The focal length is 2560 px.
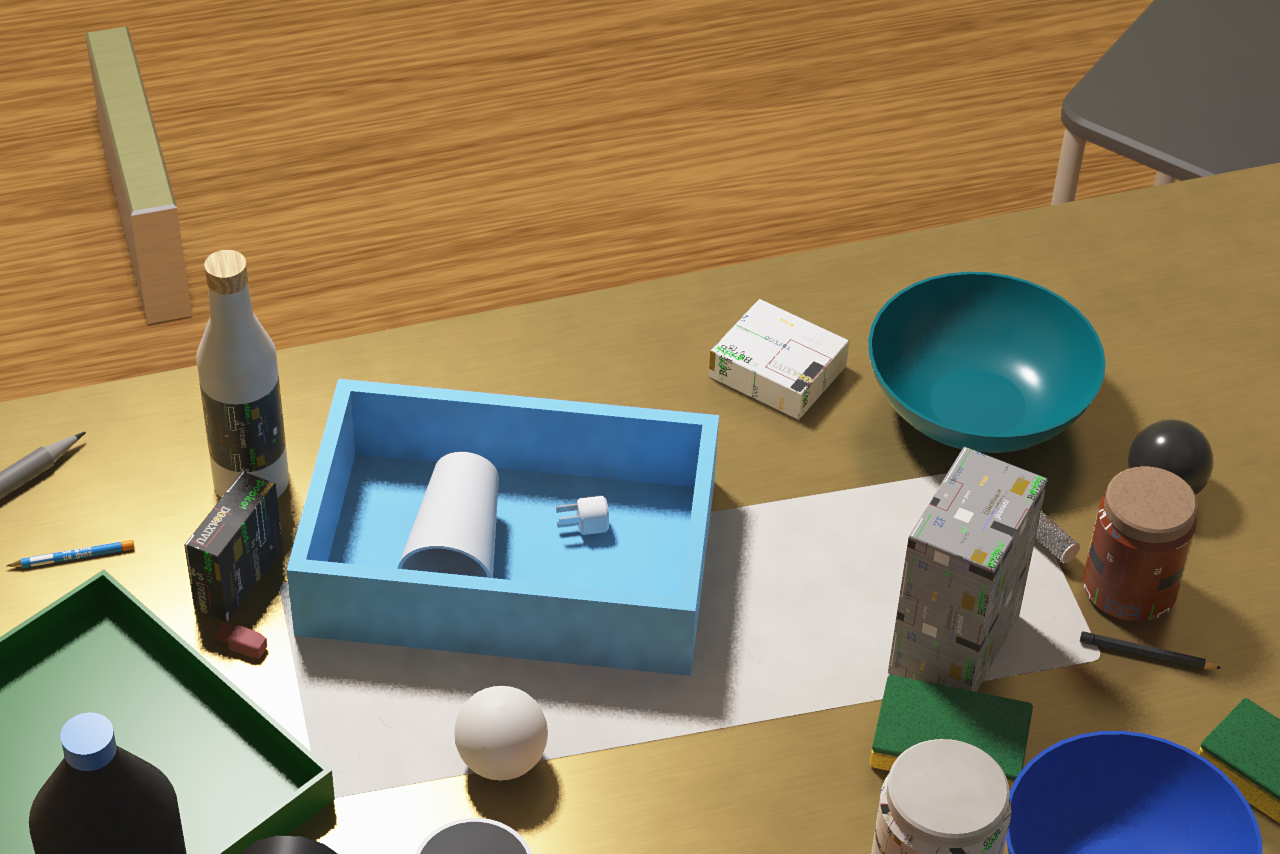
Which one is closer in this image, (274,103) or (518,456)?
(518,456)

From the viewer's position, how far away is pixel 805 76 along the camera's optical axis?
391.0cm

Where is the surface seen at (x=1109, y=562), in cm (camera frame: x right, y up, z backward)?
(35.2, -10.2, -192.3)

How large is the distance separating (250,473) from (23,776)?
30.1 cm

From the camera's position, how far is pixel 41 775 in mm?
1828

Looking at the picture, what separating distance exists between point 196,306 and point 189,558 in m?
1.67

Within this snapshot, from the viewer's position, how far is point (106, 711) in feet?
6.13

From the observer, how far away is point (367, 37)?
3948 mm

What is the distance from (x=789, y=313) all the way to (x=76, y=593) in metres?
0.63

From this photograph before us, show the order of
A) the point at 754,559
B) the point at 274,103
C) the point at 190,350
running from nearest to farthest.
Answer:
the point at 754,559
the point at 190,350
the point at 274,103

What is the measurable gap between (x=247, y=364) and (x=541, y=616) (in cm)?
29.1

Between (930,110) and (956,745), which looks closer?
(956,745)

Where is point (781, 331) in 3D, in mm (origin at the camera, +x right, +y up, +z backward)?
(117, 79, -2128)

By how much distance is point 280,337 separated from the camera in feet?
11.42

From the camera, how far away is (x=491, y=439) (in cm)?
202.5

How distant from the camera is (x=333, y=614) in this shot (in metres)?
1.90

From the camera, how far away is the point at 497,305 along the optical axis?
11.605 ft
